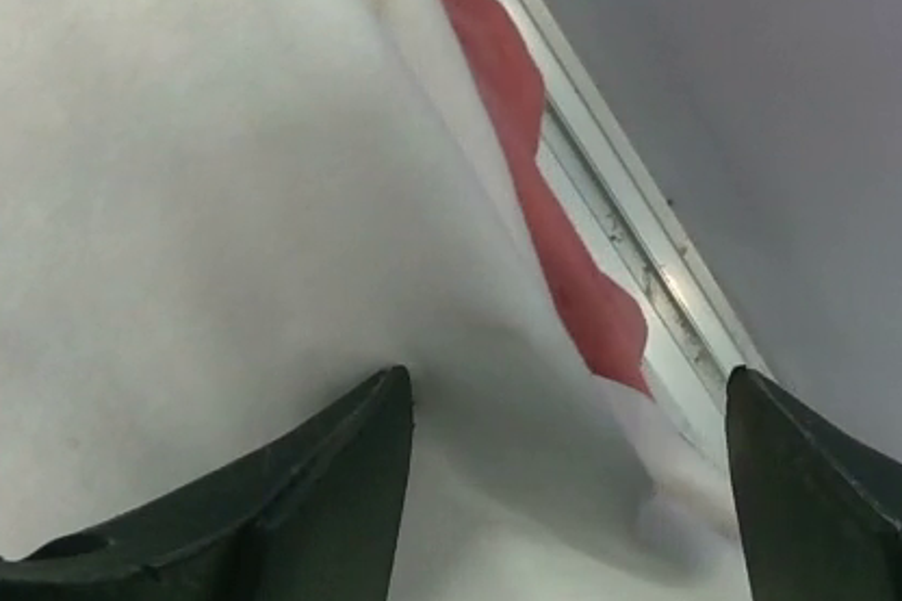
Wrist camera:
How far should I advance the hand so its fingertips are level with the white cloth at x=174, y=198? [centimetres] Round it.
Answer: 2 cm
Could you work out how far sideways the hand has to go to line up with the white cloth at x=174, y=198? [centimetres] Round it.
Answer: left: 7 cm
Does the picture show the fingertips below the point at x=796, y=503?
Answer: no
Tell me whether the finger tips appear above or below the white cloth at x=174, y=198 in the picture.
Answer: below
